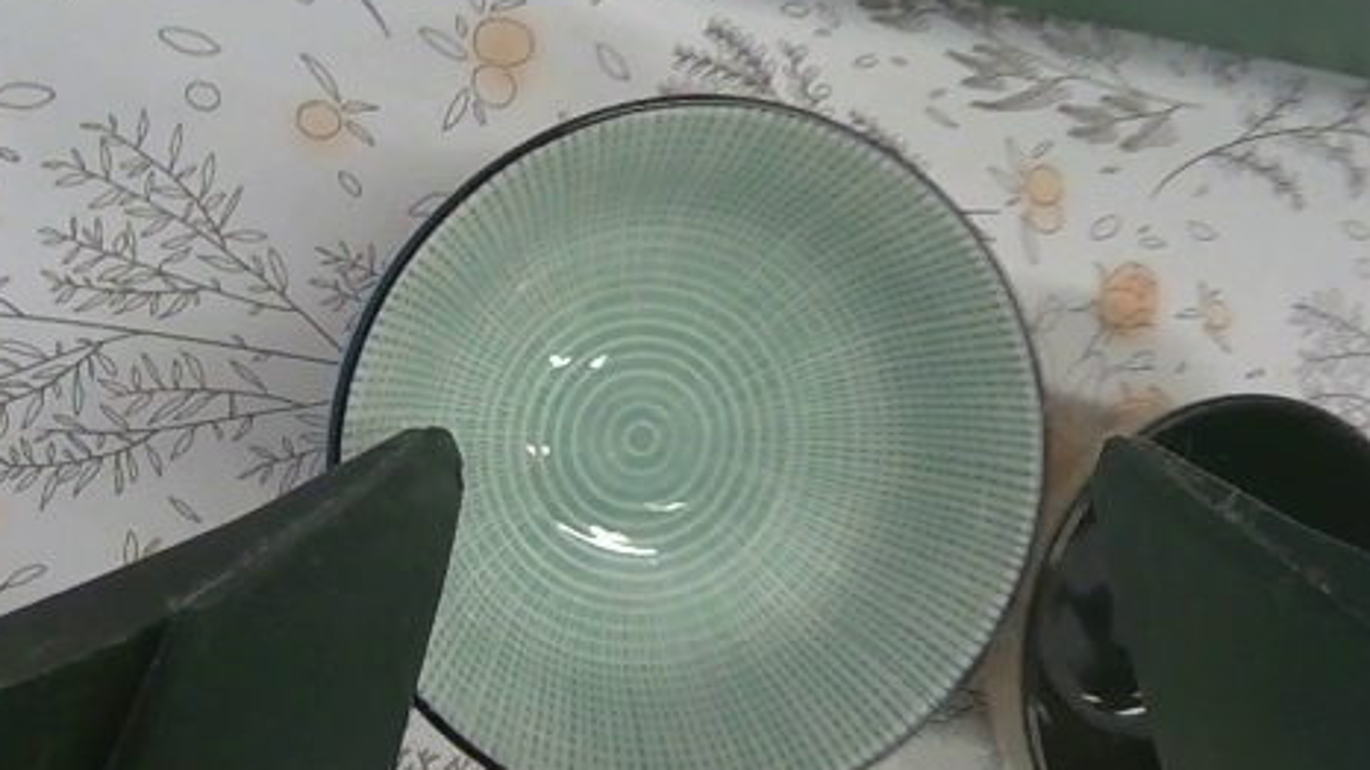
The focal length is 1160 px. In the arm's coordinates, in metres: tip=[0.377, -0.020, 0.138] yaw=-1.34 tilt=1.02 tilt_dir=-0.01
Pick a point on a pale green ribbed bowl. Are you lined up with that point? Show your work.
Pale green ribbed bowl: pixel (721, 354)
Where the gripper would land if it went straight down: (634, 452)
Offset right in the picture ≈ 0.016 m
Offset up in the picture ≈ 0.019 m
Picture right, in the arm's axes = (cos(yaw), sin(yaw)) = (cos(-1.34), sin(-1.34)) = (0.229, -0.973)
Picture up, in the arm's axes = (-sin(yaw), cos(yaw)) = (0.973, 0.229)
Move = offset right × picture right + offset up × picture up = 0.016 × (0.229, -0.973) + 0.019 × (0.973, 0.229) = (0.022, -0.011) m
New position = tip + move = (0.377, -0.020) + (0.022, -0.011) = (0.399, -0.031) m
Distance to move = √(0.022² + (-0.011)²) = 0.025 m
Lined up (within 0.02 m)? 0.025 ≥ 0.02, so no
